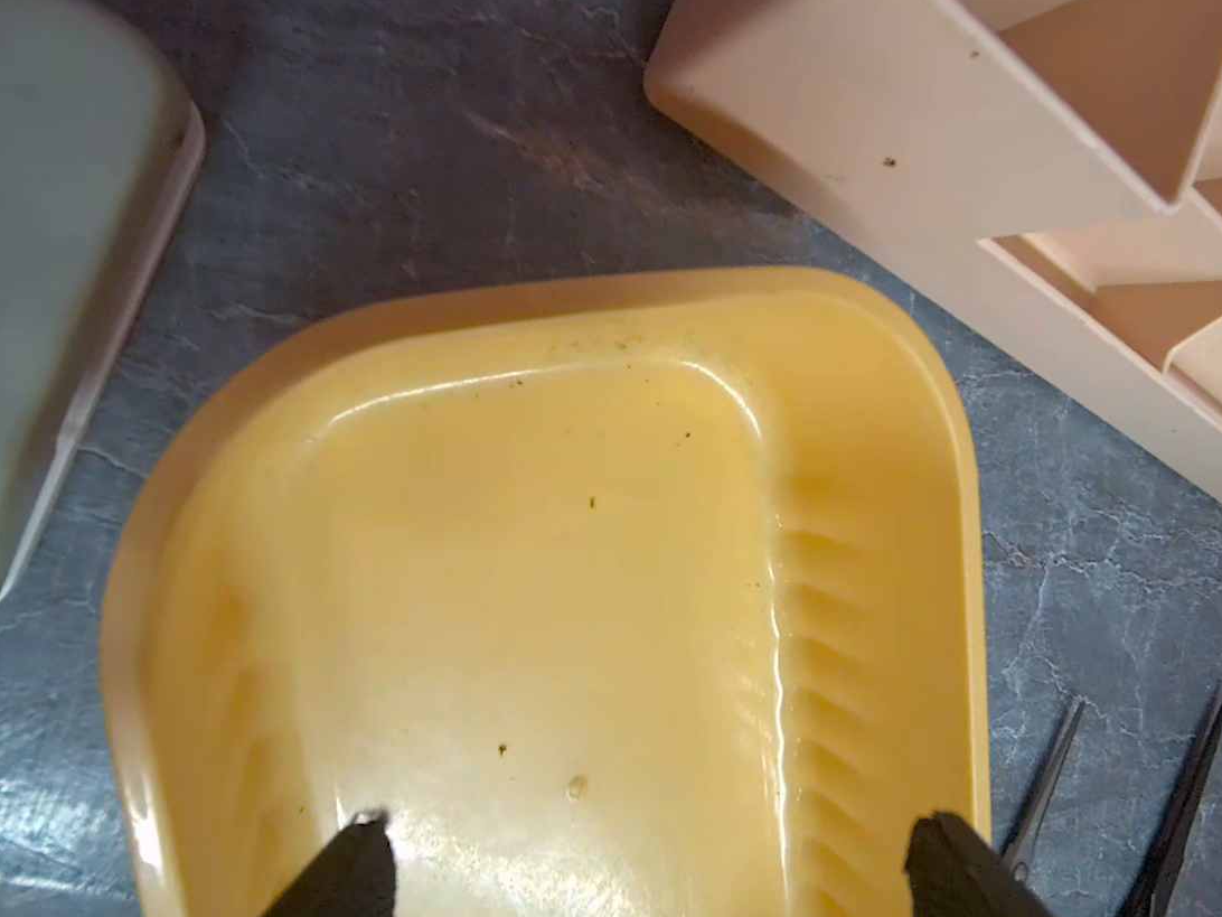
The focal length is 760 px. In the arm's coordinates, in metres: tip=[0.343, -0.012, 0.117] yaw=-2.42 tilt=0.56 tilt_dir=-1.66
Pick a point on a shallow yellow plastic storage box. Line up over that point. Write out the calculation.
Shallow yellow plastic storage box: at (543, 580)
Where the gripper would land: (478, 605)
Error right in the picture ≈ 0.017 m
Error up in the picture ≈ 0.005 m
Picture right, in the arm's axes = (cos(yaw), sin(yaw)) = (cos(-2.42), sin(-2.42)) = (-0.751, -0.661)
Picture up, in the arm's axes = (-sin(yaw), cos(yaw)) = (0.661, -0.751)
Move = error right × picture right + error up × picture up = 0.017 × (-0.751, -0.661) + 0.005 × (0.661, -0.751) = (-0.009, -0.015) m
Target = tip + move = (0.343, -0.012) + (-0.009, -0.015) = (0.334, -0.027) m
Length of the move = √((-0.009)² + (-0.015)²) = 0.017 m
Lined up before the move (within 0.02 m)? 0.017 < 0.02, so yes
